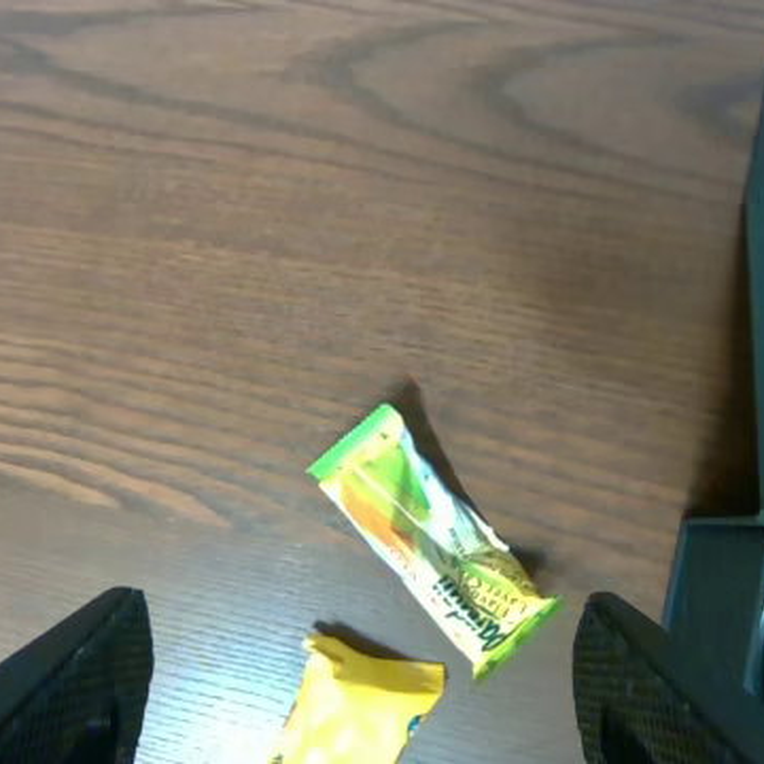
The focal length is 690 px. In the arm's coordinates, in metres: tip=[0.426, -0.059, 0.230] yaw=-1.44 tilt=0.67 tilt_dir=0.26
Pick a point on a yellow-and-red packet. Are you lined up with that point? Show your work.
Yellow-and-red packet: pixel (425, 531)
Spot straight below the gripper: (402, 558)
Offset right in the image ~ 0.011 m
Offset up in the image ~ 0.012 m
Image right, in the arm's axes = (cos(yaw), sin(yaw)) = (cos(-1.44), sin(-1.44)) = (0.130, -0.991)
Image up, in the arm's axes = (-sin(yaw), cos(yaw)) = (0.991, 0.130)
Move = offset right * image right + offset up * image up = 0.011 * (0.130, -0.991) + 0.012 * (0.991, 0.130) = (0.013, -0.009) m
Goal = tip + move = (0.426, -0.059) + (0.013, -0.009) = (0.439, -0.068) m
Length of the move = sqrt(0.013**2 + (-0.009)**2) = 0.016 m
Lined up (within 0.02 m)? 0.016 < 0.02, so yes
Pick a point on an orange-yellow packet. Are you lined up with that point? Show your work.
Orange-yellow packet: pixel (368, 697)
Spot straight below the gripper: (402, 558)
Offset right in the image ~ -0.015 m
Offset up in the image ~ -0.058 m
Image right, in the arm's axes = (cos(yaw), sin(yaw)) = (cos(-1.44), sin(-1.44)) = (0.130, -0.991)
Image up, in the arm's axes = (-sin(yaw), cos(yaw)) = (0.991, 0.130)
Move = offset right * image right + offset up * image up = -0.015 * (0.130, -0.991) + (-0.058) * (0.991, 0.130) = (-0.059, 0.007) m
Goal = tip + move = (0.426, -0.059) + (-0.059, 0.007) = (0.367, -0.052) m
Length of the move = sqrt((-0.059)**2 + 0.007**2) = 0.059 m
Lined up (within 0.02 m)? 0.059 >= 0.02, so no
